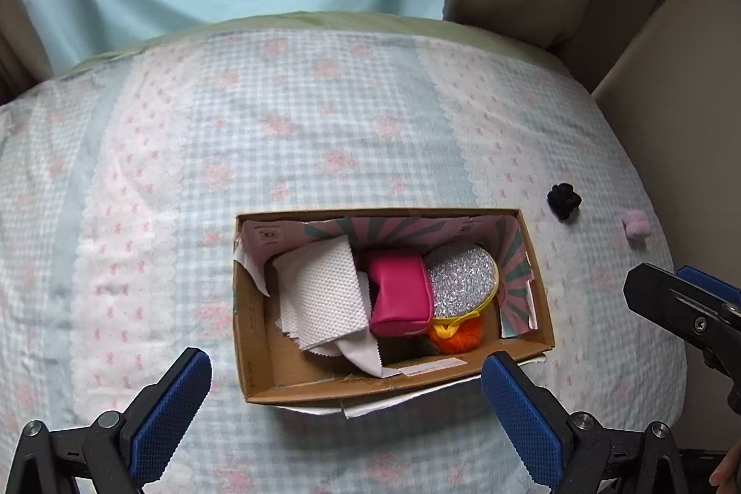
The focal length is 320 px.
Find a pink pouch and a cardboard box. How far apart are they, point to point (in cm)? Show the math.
Pink pouch: at (397, 294), depth ~ 32.5 cm
Cardboard box: at (264, 354), depth ~ 31.9 cm
Gap across the image ~ 15.2 cm
Depth gap = 32.5 - 31.9 = 0.6 cm
Distance = sqrt(gap across the image**2 + depth gap**2) = sqrt(15.2**2 + 0.6**2) = 15.2 cm
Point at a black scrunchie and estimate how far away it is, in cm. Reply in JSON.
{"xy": [565, 198], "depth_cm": 43.8}
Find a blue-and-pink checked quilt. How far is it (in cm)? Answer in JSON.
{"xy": [296, 124], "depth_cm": 45.2}
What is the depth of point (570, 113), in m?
0.558
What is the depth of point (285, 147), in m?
0.440
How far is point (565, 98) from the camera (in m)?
0.575
